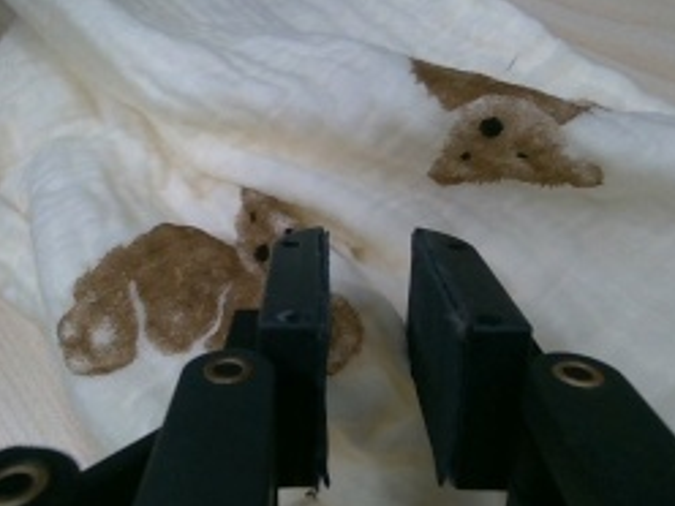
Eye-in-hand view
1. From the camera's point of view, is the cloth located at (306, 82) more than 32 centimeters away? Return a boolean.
False
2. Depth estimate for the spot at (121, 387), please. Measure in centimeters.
11 centimeters
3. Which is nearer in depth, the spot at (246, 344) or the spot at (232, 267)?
The spot at (246, 344)
